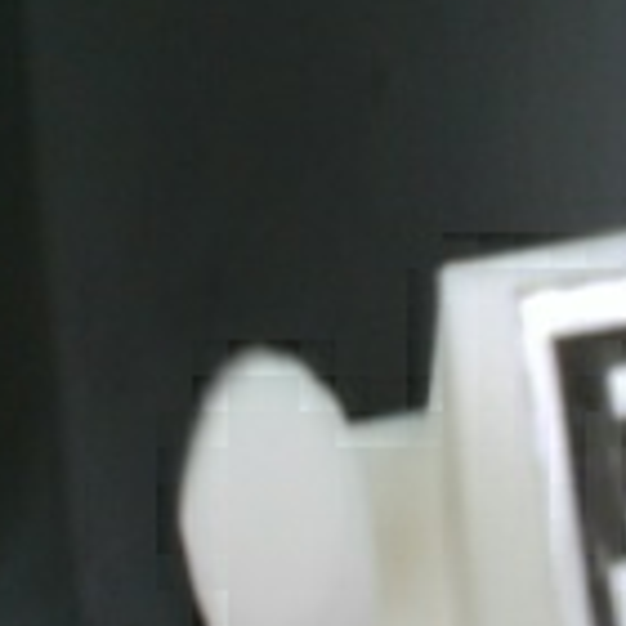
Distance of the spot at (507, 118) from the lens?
about 176 mm
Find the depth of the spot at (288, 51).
about 184 mm
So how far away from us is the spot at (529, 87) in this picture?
about 177 mm
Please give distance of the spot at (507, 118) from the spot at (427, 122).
about 20 mm
